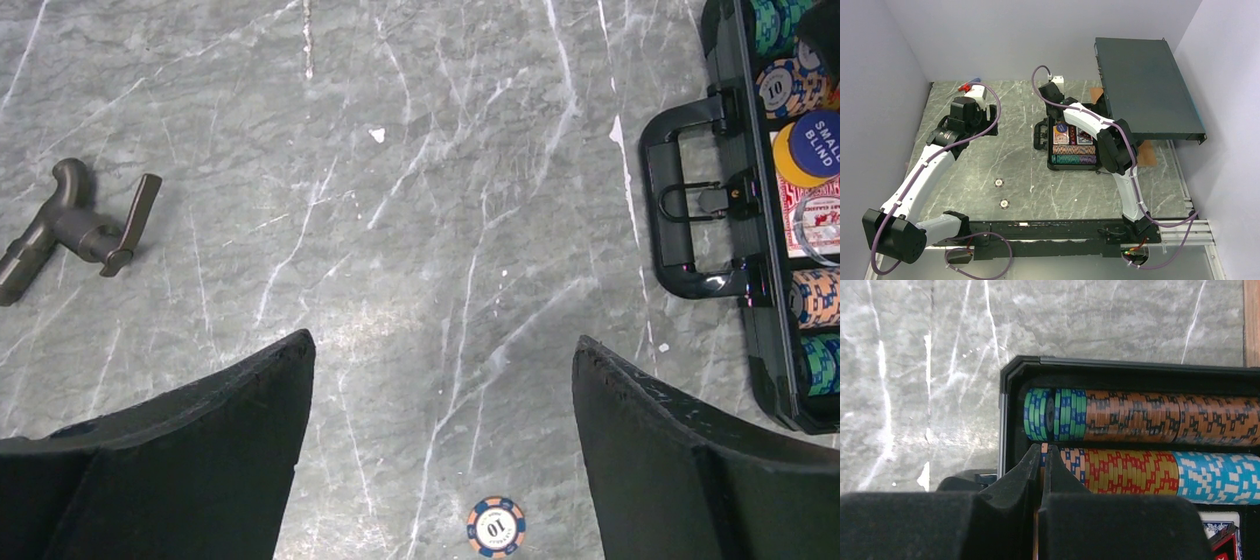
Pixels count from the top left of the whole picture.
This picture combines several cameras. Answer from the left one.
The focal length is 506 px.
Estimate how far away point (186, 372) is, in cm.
34.6
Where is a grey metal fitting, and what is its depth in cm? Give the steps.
Location: (70, 226)
Endpoints: (36, 216), (120, 269)
Size in pixels = sqrt((120 - 36)^2 + (269 - 216)^2) = 99 px
Actual size ≈ 6.8 cm
Distance = focal length * actual size / size in pixels = 506 * 6.8 / 99 = 34.8 cm
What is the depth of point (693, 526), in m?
0.070
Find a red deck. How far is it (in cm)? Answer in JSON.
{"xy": [829, 217], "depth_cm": 34.8}
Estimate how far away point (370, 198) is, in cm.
36.3
